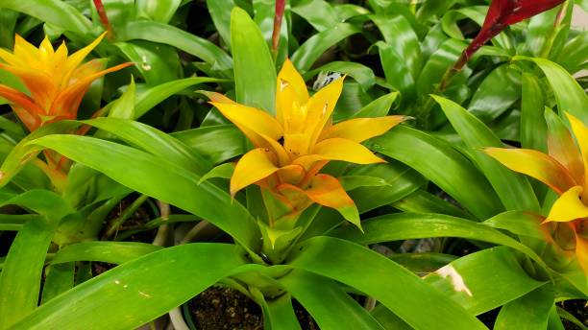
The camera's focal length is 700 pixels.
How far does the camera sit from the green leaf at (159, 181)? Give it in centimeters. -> 56 cm
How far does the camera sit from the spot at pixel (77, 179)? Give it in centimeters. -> 63 cm
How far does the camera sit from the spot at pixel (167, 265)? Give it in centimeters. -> 53 cm
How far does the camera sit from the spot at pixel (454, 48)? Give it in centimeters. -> 79 cm
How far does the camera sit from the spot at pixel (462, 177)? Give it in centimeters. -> 63 cm
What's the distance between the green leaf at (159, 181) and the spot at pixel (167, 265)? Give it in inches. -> 3 in
